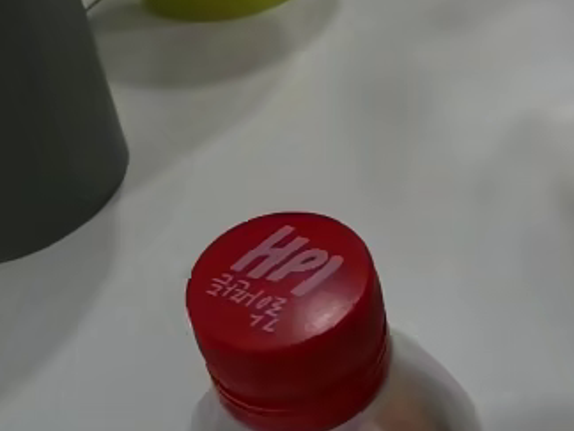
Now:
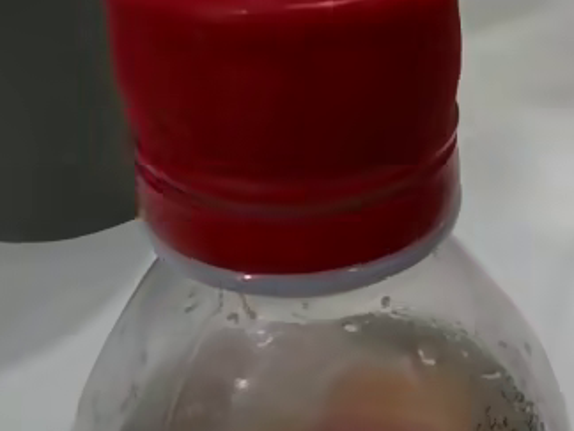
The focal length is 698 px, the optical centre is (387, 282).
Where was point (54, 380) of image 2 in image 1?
[62, 389]
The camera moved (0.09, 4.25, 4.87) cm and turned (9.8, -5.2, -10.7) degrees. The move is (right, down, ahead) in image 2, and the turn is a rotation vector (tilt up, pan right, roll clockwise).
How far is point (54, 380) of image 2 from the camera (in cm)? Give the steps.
Match in image 1: (62, 389)
Lens distortion: small
Corrected for the turn = (62, 389) rotated by (-9.8, 5.2, 10.7) degrees = (102, 451)
Shift in y = 451 - 380 = 71 px
Pixels from centre = 451 - 282 = 169 px
Depth = (focal length × move down - pixels from centre × move ahead) / shift = (698 × 4.25 - 169 × 4.87) / 71 = (2966.5 - 823.03) / 71 = 2143.47 / 71 = 30.2 cm
